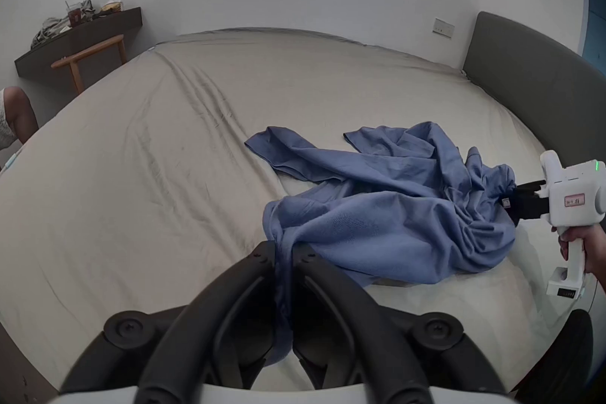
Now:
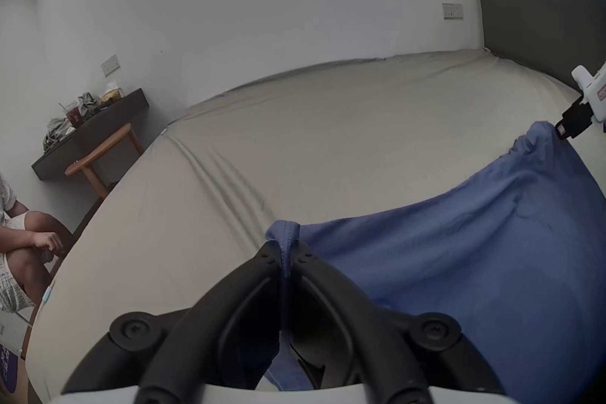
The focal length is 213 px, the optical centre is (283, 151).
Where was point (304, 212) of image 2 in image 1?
[253, 108]
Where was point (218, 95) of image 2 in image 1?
[209, 31]
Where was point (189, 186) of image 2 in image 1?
[169, 83]
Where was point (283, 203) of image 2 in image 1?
[239, 101]
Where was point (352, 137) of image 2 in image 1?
[307, 79]
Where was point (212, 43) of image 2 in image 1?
out of view
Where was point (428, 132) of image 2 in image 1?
[368, 93]
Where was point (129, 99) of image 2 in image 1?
[127, 13]
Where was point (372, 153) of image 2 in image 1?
[317, 91]
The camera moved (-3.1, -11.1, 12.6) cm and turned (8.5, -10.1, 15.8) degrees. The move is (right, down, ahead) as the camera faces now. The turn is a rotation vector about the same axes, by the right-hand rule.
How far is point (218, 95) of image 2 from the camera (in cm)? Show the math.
Match in image 1: (209, 31)
Lens distortion: too large to triangulate
Depth by eye: about 118.1 cm
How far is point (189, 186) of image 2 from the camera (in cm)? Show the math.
Match in image 1: (169, 83)
Lens distortion: too large to triangulate
Depth by eye: about 47.7 cm
